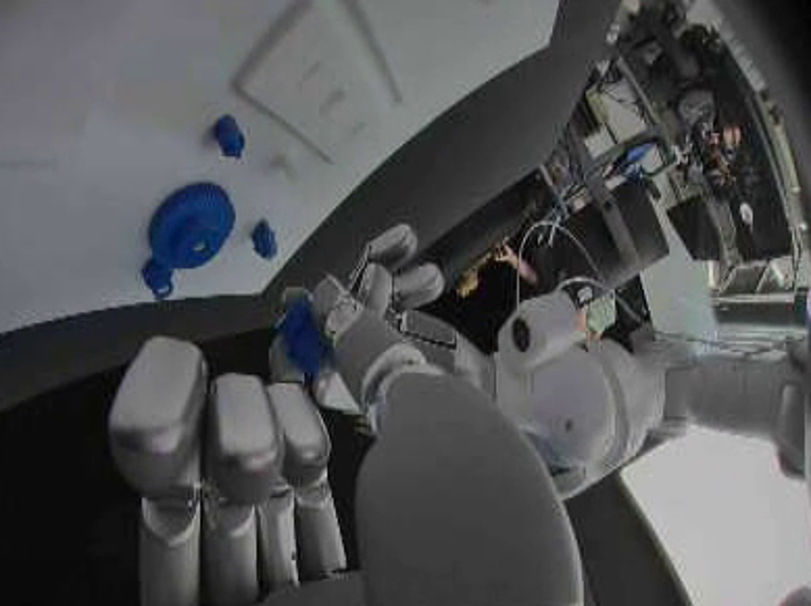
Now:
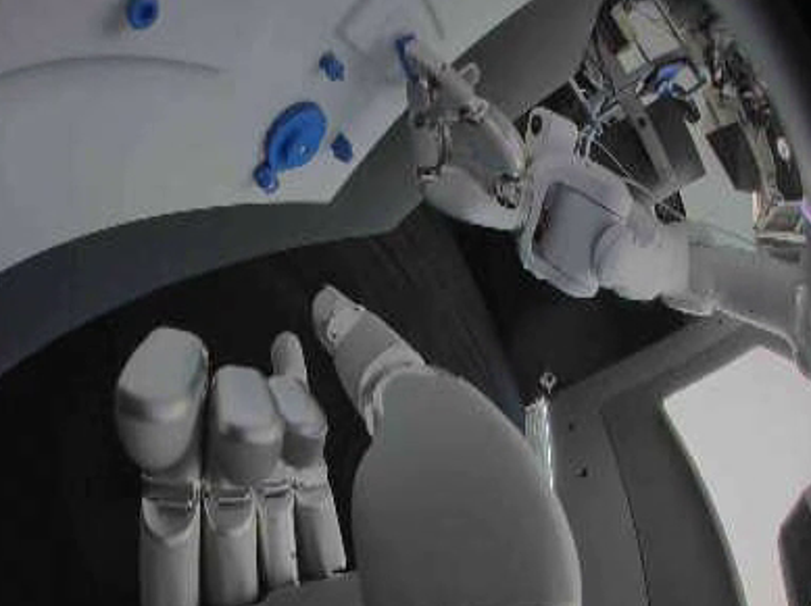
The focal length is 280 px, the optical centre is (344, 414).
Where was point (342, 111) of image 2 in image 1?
[255, 194]
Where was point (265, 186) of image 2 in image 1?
[156, 289]
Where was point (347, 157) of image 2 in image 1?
[269, 251]
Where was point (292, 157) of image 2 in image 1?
[186, 255]
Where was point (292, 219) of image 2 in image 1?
[213, 313]
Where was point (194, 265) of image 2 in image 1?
[92, 364]
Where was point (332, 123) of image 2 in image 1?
[241, 211]
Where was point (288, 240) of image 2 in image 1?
[212, 332]
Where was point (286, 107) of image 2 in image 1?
[174, 191]
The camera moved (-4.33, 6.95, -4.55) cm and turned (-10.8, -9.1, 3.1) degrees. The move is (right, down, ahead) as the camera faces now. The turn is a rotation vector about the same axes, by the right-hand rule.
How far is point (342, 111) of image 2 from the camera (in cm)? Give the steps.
Same point in image 1: (255, 194)
Lens distortion: too large to triangulate
Depth ≈ 20.8 cm
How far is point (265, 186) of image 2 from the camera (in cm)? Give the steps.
Same point in image 1: (156, 289)
Lens distortion: too large to triangulate
Depth ≈ 21.7 cm
